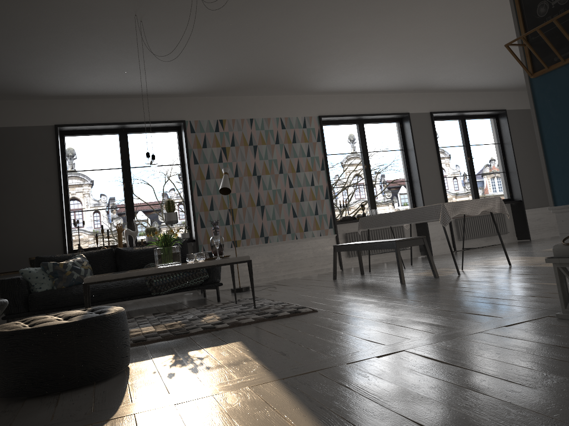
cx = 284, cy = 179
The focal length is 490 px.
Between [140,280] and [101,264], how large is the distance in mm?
682

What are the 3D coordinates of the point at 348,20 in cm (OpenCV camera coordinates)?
(74, -183, 565)

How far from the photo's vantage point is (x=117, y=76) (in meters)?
6.42

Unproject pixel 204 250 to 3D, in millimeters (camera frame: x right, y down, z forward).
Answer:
(-1195, 1074, 7366)

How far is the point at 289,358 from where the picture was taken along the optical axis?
2.53 meters

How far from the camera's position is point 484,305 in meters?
3.31

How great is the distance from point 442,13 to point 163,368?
4976 millimetres

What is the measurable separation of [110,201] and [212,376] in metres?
36.2

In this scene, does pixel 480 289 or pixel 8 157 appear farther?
pixel 8 157

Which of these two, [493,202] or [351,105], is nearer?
[493,202]

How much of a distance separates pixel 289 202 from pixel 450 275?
3.25 meters

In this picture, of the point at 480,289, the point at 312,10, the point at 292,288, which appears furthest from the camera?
the point at 292,288

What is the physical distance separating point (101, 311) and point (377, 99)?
7.01 metres

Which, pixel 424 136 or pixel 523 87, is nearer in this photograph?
pixel 424 136

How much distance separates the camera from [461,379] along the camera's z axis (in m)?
1.85

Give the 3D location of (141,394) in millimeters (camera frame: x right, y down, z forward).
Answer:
(-643, 972, 2216)

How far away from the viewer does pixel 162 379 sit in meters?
2.43

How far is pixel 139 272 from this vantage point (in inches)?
166

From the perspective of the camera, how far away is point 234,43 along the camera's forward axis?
587 cm

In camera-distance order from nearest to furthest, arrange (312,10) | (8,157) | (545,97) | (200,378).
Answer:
(200,378) → (545,97) → (312,10) → (8,157)

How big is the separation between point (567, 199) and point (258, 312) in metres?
2.53

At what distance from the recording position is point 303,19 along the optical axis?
5.47 m

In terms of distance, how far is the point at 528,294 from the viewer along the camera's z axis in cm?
351
